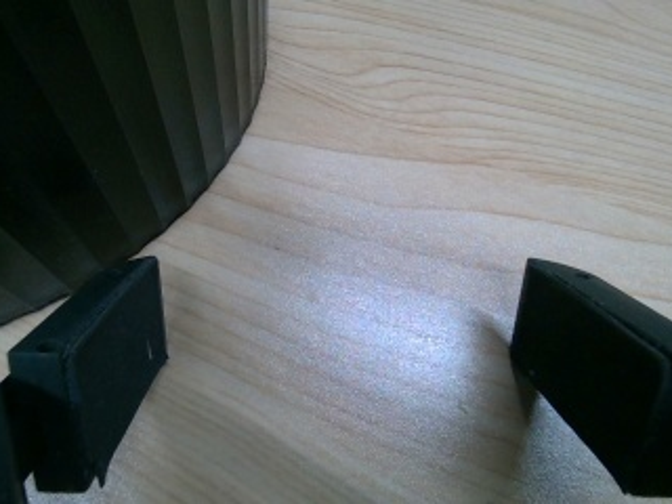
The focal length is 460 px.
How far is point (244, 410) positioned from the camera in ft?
0.314

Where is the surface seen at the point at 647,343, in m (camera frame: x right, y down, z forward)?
(0.042, 0.012, 0.066)

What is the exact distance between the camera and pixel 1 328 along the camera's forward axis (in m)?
0.100

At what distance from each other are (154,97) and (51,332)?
1.82 inches

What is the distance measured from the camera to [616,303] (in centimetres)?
7.4

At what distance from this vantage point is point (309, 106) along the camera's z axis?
0.139 meters

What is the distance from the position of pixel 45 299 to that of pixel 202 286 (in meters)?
0.034

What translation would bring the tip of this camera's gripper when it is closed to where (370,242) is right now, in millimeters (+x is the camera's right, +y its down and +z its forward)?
(9, -9, 5)

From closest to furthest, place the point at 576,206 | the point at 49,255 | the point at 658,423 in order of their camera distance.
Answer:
the point at 658,423 → the point at 49,255 → the point at 576,206

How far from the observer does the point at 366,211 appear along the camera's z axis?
0.400 feet

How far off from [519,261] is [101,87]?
3.95 inches

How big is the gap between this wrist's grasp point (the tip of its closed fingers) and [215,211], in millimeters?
37

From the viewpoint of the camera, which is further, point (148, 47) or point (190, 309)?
point (190, 309)

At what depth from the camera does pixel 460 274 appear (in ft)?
0.377

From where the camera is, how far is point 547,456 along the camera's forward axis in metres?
0.097

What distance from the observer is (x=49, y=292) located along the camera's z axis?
9.8 centimetres

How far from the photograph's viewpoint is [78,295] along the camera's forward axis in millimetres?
69

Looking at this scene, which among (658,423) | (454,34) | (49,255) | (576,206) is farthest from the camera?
(454,34)

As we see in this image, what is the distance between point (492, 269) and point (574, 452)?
0.140ft

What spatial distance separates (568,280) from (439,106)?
7.9 centimetres

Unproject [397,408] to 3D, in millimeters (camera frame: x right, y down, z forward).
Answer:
(13, 33, 99)

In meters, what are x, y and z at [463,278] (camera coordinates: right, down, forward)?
(0.031, 0.006, 0.115)

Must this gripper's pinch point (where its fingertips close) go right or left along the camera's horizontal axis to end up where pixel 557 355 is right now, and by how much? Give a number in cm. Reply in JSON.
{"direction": "right", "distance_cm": 3.8}

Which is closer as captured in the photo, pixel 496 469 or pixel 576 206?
pixel 496 469

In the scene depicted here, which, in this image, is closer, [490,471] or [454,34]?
[490,471]

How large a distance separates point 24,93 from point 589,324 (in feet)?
0.298

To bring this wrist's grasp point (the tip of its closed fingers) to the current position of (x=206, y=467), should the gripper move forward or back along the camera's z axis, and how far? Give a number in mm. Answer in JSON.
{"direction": "back", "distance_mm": 23}
